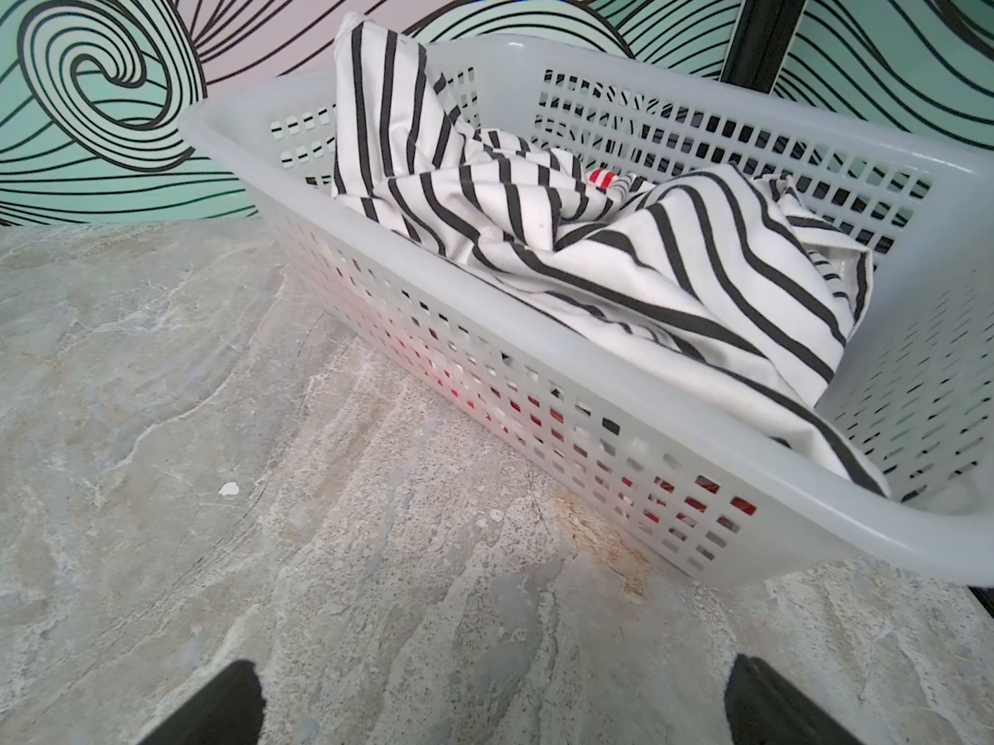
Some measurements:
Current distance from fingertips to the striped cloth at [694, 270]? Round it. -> About 7 inches.
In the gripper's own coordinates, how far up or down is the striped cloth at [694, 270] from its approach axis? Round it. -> 2 inches up.
